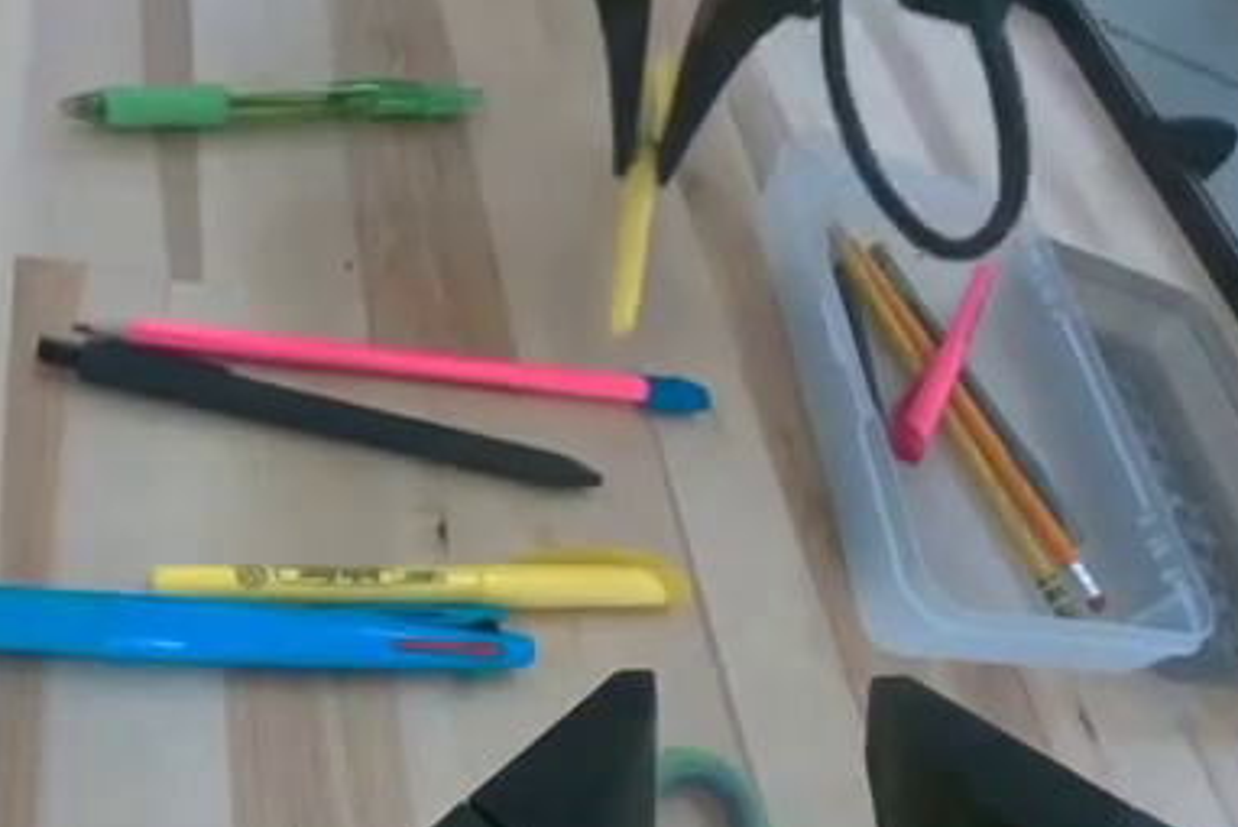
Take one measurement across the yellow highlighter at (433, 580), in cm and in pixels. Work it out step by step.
Real size ≈ 13.5 cm
Endpoints: (153, 580), (685, 580)
Size in pixels = 685 - 153 = 532 px
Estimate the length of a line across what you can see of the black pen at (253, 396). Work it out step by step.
Real size ≈ 14.2 cm
Endpoints: (41, 348), (597, 474)
Size in pixels = √((597 - 41)² + (474 - 348)²) = 570 px
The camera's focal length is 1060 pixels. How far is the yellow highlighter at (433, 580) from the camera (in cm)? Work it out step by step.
Distance = focal length · real size / size in pixels = 1060 · 13.5 / 532 = 26.9 cm
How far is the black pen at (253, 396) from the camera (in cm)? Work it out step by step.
Distance = focal length · real size / size in pixels = 1060 · 14.2 / 570 = 26.4 cm
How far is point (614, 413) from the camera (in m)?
0.33
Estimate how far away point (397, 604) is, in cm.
25.4
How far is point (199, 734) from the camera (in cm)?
22.2
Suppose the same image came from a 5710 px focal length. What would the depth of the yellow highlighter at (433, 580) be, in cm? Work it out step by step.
Distance = focal length · real size / size in pixels = 5710 · 13.5 / 532 = 144.9 cm
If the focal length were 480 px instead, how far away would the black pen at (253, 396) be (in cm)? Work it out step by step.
Distance = focal length · real size / size in pixels = 480 · 14.2 / 570 = 12.0 cm
